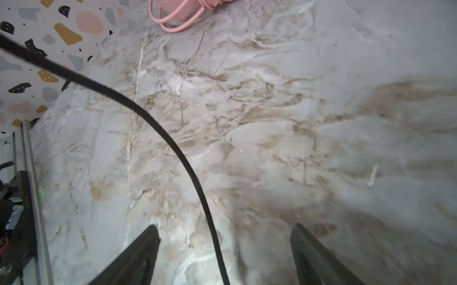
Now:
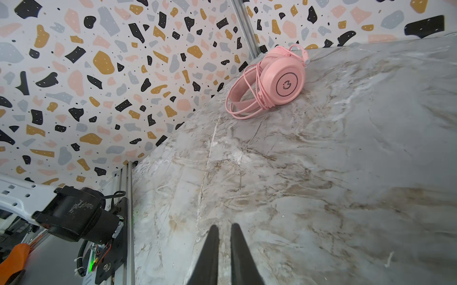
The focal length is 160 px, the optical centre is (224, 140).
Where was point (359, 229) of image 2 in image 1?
[336, 146]
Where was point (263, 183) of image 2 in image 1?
[213, 113]
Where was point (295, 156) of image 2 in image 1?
[252, 69]
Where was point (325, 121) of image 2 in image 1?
[289, 16]
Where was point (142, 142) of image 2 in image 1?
[34, 89]
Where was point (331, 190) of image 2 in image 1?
[301, 105]
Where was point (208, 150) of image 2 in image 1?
[134, 84]
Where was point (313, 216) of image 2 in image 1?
[279, 143]
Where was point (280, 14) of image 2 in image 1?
out of view
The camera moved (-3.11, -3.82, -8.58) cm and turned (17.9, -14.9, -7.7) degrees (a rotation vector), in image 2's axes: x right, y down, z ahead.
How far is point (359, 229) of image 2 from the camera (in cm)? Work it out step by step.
Same point in image 1: (336, 146)
Lens distortion: small, but non-square pixels can throw off triangulation
Estimated depth ≈ 18.7 cm
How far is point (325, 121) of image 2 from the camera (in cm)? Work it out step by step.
Same point in image 1: (289, 16)
Lens distortion: small, but non-square pixels can throw off triangulation
Estimated depth ≈ 30.8 cm
